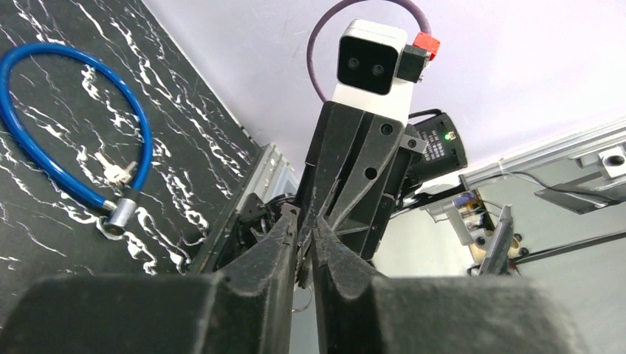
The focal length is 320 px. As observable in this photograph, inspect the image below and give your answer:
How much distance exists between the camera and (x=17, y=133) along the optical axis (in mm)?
327

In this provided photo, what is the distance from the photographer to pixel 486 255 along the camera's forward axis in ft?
2.21

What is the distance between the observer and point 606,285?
226.2 cm

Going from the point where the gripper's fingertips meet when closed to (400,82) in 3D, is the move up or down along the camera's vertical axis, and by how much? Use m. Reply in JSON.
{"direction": "up", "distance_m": 0.090}

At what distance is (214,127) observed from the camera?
0.63 meters

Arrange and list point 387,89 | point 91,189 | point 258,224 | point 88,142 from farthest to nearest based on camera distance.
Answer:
point 258,224
point 88,142
point 91,189
point 387,89

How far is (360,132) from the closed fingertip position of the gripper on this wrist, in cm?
9.3

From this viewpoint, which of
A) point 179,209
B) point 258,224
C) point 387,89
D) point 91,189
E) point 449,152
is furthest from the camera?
point 258,224

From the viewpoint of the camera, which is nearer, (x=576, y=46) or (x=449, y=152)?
(x=449, y=152)

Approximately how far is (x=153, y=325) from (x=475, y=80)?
73.5 cm

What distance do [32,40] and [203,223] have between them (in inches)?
12.57

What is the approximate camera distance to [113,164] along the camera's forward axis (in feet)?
1.36

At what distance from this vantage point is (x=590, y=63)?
58.5cm

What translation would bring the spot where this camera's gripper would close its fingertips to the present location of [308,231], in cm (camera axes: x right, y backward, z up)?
(0.3, -2.6, -1.1)

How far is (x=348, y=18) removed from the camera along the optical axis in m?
0.59

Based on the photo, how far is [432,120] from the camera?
289 millimetres

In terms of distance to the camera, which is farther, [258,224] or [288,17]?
[288,17]

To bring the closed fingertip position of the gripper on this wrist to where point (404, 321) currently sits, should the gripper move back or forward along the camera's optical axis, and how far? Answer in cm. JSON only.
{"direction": "back", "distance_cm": 11.6}

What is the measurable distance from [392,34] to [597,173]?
2.386ft

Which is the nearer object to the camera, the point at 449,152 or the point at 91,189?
the point at 449,152

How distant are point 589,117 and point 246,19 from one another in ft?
2.37

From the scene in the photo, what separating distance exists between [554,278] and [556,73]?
248.9 centimetres

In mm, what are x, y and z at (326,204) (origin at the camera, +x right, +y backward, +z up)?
(11, -188, -14)

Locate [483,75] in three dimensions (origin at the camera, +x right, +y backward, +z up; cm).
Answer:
(35.1, -62.8, 20.8)

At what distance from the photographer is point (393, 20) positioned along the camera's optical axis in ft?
1.92

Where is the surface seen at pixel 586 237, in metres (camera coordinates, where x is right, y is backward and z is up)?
(2.257, -2.546, -0.461)

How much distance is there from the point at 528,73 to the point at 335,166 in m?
0.61
